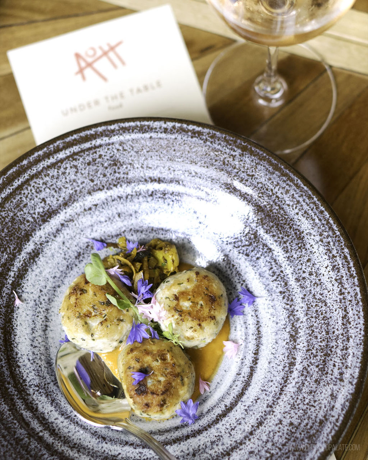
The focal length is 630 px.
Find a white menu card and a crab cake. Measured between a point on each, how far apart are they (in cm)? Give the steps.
White menu card: at (108, 75), depth ~ 40.0 cm
Crab cake: at (160, 381), depth ~ 31.8 cm
Difference in the image plane ~ 17.9 cm
Depth difference = 40.0 - 31.8 = 8.2 cm
Total distance = sqrt(difference in the image plane**2 + depth difference**2) = sqrt(17.9**2 + 8.2**2) = 19.7 cm
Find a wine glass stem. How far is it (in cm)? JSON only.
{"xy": [270, 82], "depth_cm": 38.6}
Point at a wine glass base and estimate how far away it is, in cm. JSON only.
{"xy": [277, 110], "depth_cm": 38.9}
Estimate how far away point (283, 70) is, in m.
0.400
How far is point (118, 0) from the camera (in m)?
0.415
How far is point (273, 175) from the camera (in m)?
0.337
